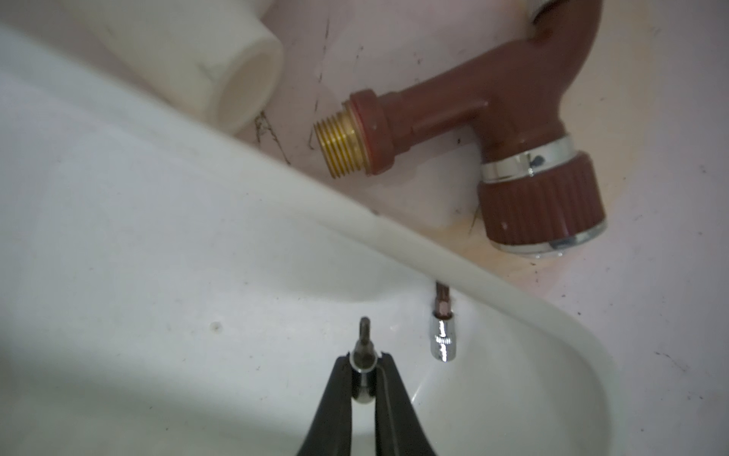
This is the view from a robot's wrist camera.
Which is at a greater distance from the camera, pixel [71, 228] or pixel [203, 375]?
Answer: Pixel [203, 375].
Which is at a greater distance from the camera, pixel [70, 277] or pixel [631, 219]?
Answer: Pixel [631, 219].
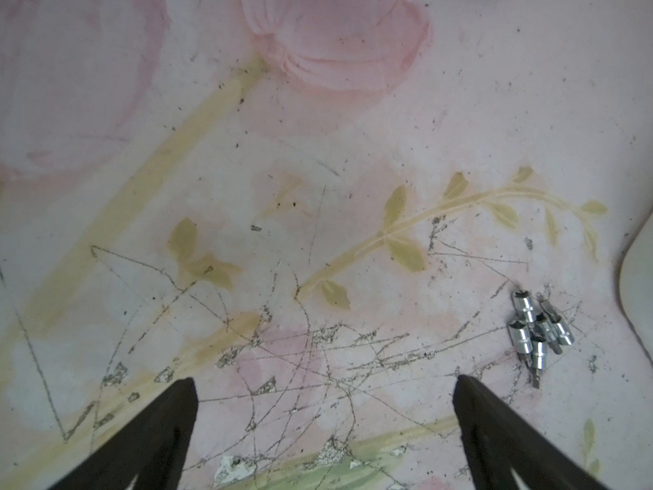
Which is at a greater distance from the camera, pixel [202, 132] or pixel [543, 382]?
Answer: Pixel [543, 382].
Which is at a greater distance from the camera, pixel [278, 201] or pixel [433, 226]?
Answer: Pixel [433, 226].
